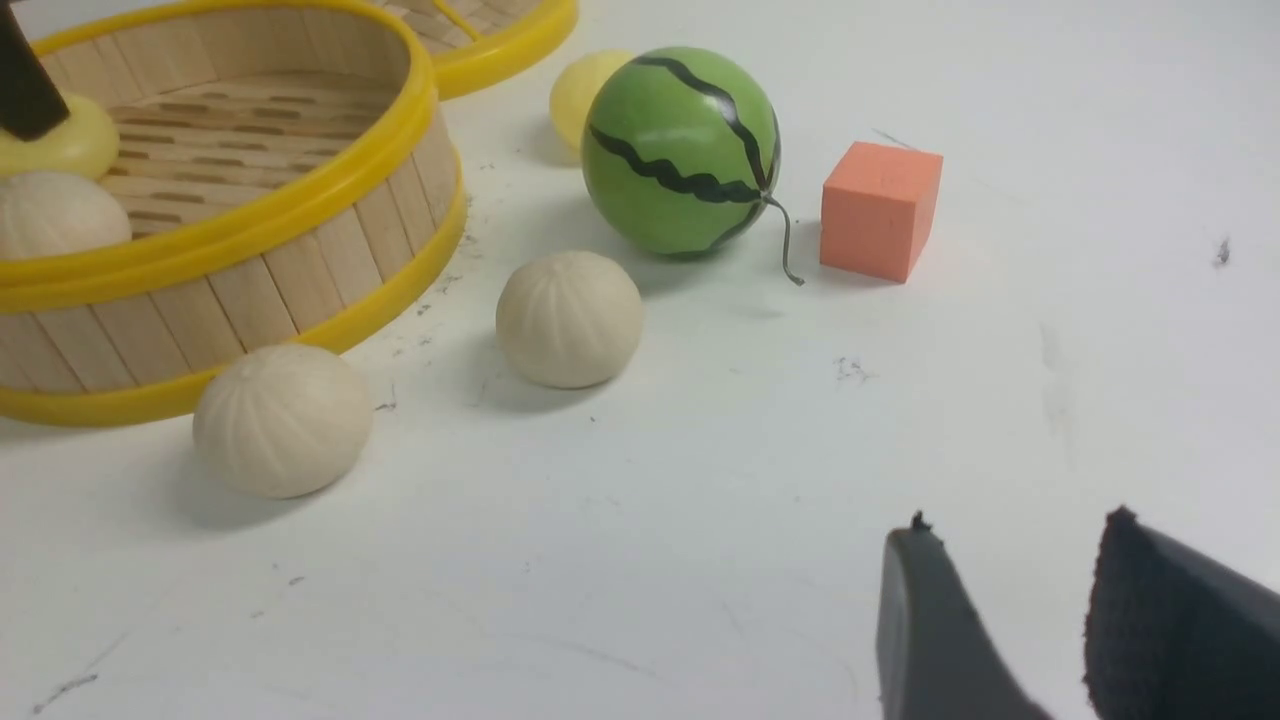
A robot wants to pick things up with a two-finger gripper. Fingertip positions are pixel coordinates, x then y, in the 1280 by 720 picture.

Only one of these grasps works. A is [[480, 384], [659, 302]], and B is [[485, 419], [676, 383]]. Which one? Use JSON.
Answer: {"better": "A", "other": "slips"}

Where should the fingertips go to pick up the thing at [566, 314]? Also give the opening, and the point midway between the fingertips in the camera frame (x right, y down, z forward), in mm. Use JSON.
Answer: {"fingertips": [[483, 361], [663, 330]], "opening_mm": 63, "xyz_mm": [-30, -11, 316]}

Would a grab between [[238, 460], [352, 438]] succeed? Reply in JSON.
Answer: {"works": false, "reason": "too_narrow"}

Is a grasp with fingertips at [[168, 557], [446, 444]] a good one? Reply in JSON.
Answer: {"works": false, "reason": "slips"}

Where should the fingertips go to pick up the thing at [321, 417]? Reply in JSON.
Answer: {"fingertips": [[160, 500], [423, 396]]}

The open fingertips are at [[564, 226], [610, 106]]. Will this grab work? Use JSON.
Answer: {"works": false, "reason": "slips"}

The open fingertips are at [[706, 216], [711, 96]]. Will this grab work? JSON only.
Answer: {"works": true}

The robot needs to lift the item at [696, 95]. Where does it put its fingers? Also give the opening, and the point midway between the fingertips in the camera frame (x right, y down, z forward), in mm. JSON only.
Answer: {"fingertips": [[566, 153], [794, 151]], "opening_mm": 85, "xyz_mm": [7, -83, 335]}

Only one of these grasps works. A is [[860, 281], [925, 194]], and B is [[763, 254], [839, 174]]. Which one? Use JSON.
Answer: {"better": "A", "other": "slips"}

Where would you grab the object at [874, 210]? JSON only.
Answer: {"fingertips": [[810, 218], [955, 248]]}

